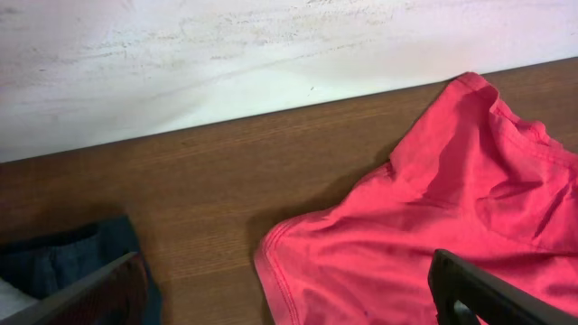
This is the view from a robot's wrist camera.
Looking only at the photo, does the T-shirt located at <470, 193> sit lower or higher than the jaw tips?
higher

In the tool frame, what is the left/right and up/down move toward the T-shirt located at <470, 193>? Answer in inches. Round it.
7 in right, then 3 in down

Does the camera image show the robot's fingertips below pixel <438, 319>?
no

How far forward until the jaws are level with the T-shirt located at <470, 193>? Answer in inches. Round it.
7 in

